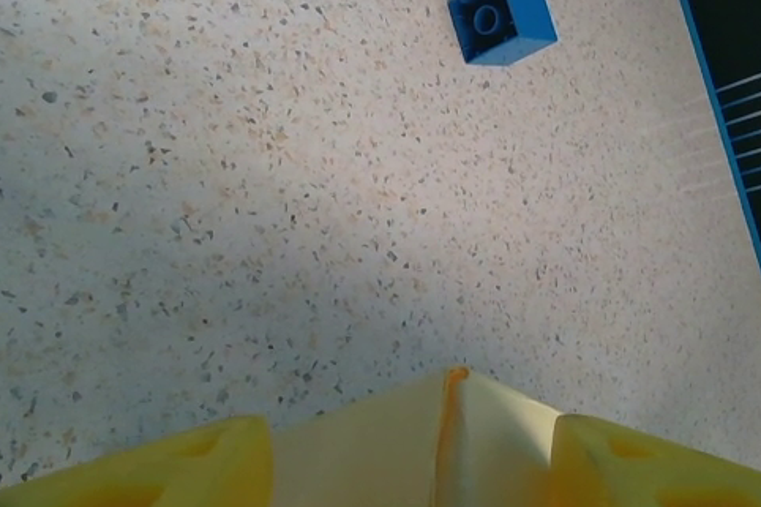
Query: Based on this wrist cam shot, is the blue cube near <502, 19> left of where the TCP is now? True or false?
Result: false
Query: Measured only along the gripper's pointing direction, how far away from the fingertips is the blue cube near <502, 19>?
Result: 23 centimetres
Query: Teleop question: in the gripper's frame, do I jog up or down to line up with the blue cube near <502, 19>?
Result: up
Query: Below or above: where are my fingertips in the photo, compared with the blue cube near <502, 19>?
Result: below
